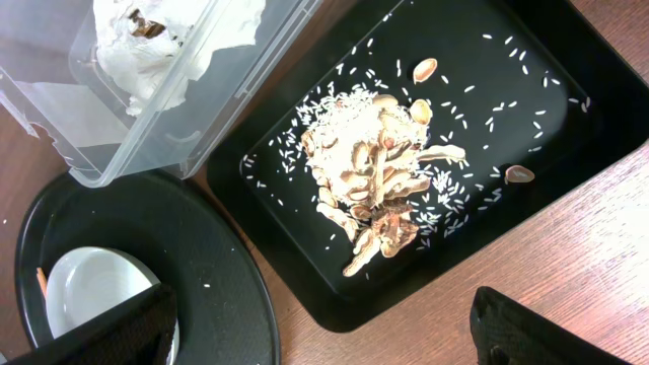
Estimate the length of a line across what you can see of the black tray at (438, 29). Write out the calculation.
Real span ≈ 28.6 cm
Edge pixels: (249, 236), (583, 20)
Span in the image = √((583 - 249)² + (236 - 20)²) = 398 px
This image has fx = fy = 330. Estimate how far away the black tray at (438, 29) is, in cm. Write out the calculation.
Depth = focal length × real span / span in the image = 330 × 28.6 / 398 = 23.7 cm
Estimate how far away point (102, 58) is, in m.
0.289
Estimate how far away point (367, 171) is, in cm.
26.3
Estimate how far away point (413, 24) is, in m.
0.250
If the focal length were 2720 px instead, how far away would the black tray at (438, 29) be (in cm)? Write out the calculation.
Depth = focal length × real span / span in the image = 2720 × 28.6 / 398 = 195.5 cm
